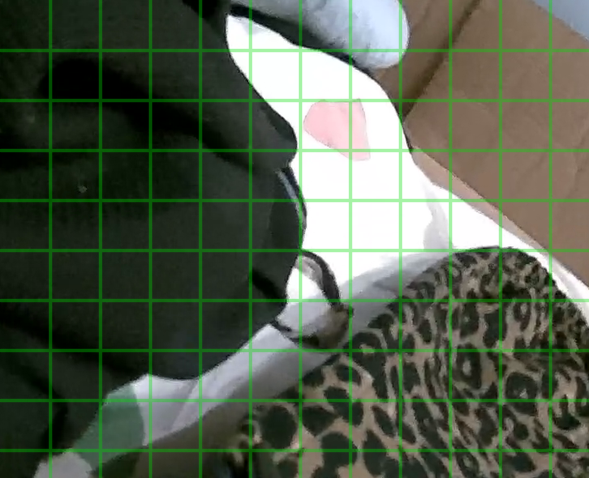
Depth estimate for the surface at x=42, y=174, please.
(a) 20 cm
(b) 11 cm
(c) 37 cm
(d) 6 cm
(b) 11 cm
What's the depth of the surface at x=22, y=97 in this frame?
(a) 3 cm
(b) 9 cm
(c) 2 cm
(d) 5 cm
(b) 9 cm
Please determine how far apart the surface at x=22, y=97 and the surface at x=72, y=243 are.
3 cm
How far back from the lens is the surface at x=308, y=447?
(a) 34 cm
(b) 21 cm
(b) 21 cm
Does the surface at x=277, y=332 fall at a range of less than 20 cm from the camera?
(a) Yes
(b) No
(b) No
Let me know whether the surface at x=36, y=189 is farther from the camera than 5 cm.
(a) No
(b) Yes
(b) Yes
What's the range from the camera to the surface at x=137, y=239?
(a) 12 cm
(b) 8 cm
(a) 12 cm
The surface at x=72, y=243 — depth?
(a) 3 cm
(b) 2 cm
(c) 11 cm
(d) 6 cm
(c) 11 cm
